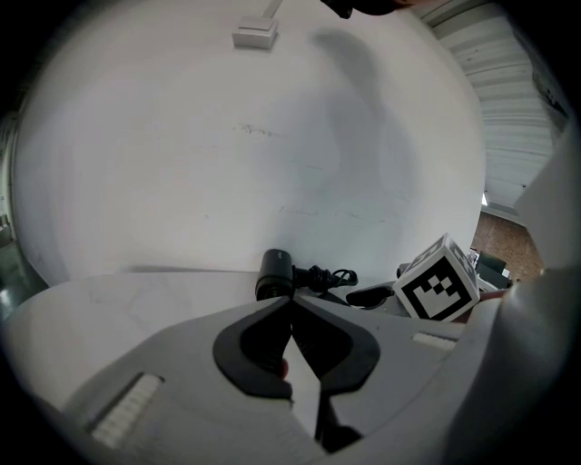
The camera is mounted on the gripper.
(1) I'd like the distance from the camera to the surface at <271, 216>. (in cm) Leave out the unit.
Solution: 29.2
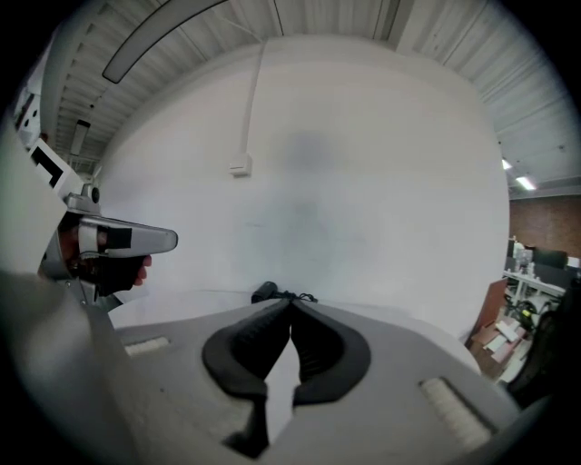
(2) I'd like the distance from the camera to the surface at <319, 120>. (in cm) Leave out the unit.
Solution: 50.6
